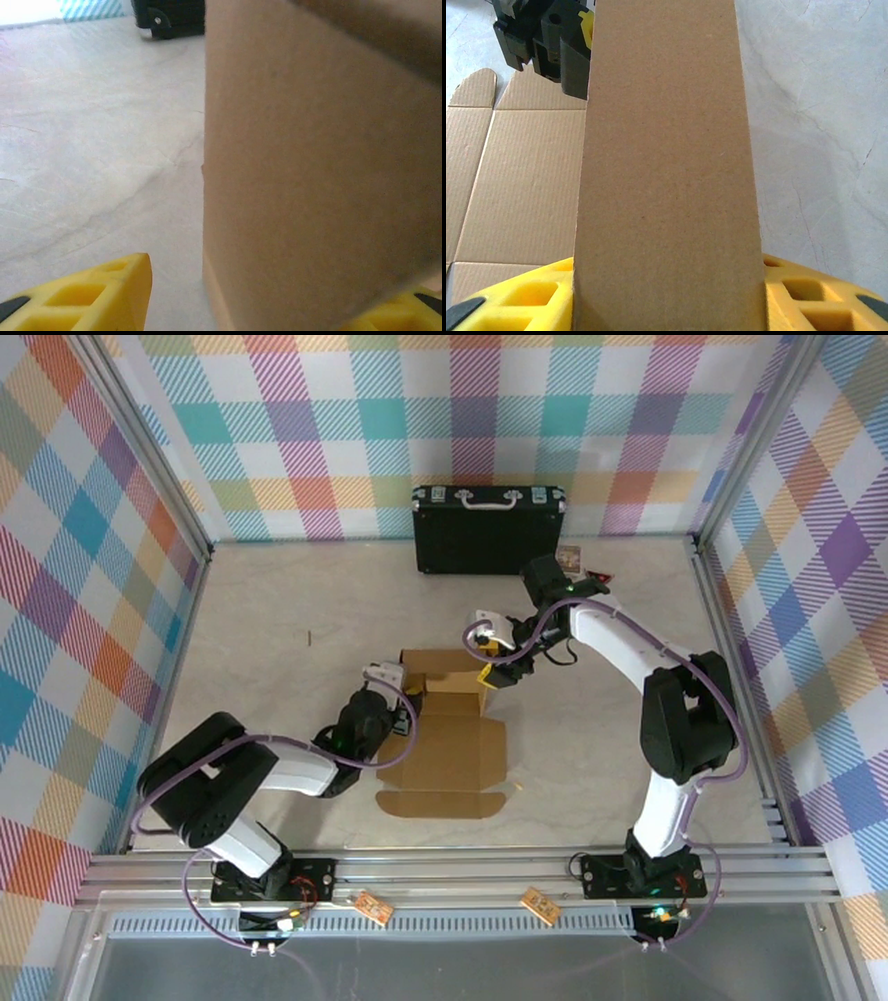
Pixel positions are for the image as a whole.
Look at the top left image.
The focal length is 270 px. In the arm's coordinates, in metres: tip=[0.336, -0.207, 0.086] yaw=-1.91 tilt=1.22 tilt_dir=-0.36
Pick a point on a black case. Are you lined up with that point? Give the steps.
Black case: pixel (169, 17)
Going straight down, the gripper lands at: (213, 320)
Offset right in the picture: about -0.055 m
Offset up in the picture: about 0.318 m
Picture right, in the arm's axes = (cos(yaw), sin(yaw)) = (cos(-1.91), sin(-1.91)) = (-0.333, -0.943)
Picture up, in the arm's axes = (-sin(yaw), cos(yaw)) = (0.943, -0.333)
Move = offset right * picture right + offset up * picture up = -0.055 * (-0.333, -0.943) + 0.318 * (0.943, -0.333) = (0.318, -0.054) m
Target = tip + move = (0.336, -0.207) + (0.318, -0.054) = (0.654, -0.261) m
Distance to move = sqrt(0.318^2 + (-0.054)^2) = 0.323 m
Lined up (within 0.02 m)? 0.323 >= 0.02, so no
